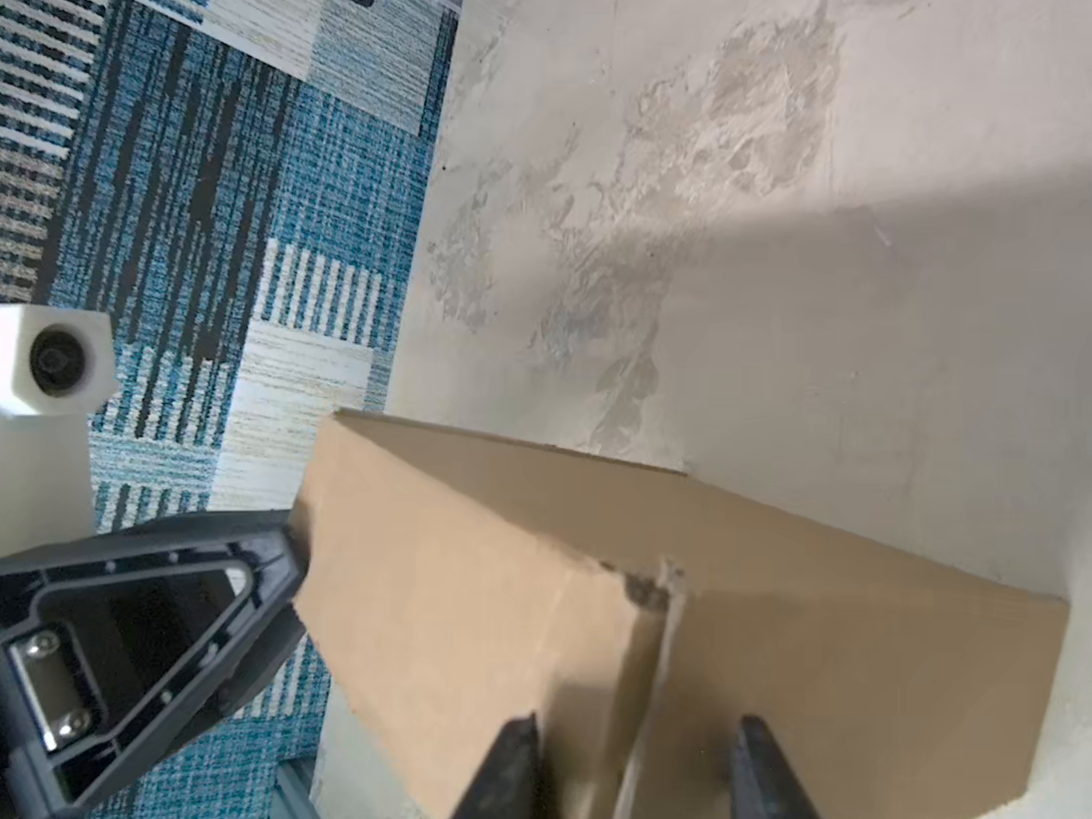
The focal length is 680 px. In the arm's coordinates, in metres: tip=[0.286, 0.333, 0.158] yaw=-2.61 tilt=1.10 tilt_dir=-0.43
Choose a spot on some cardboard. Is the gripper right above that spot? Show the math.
Cardboard: at (581, 591)
Going straight down, the gripper lands at: (627, 765)
Offset right in the picture ≈ 0.005 m, after correcting for the viewing angle (in raw pixels, the point is left of the landing spot)
Offset up in the picture ≈ 0.022 m
Picture right, in the arm's axes = (cos(yaw), sin(yaw)) = (cos(-2.61), sin(-2.61)) = (-0.862, -0.507)
Picture up, in the arm's axes = (-sin(yaw), cos(yaw)) = (0.507, -0.862)
Move = offset right × picture right + offset up × picture up = 0.005 × (-0.862, -0.507) + 0.022 × (0.507, -0.862) = (0.007, -0.021) m
Goal = tip + move = (0.286, 0.333) + (0.007, -0.021) = (0.293, 0.312) m
Distance to move = √(0.007² + (-0.021)²) = 0.022 m
Lined up (within 0.02 m)? 0.022 ≥ 0.02, so no
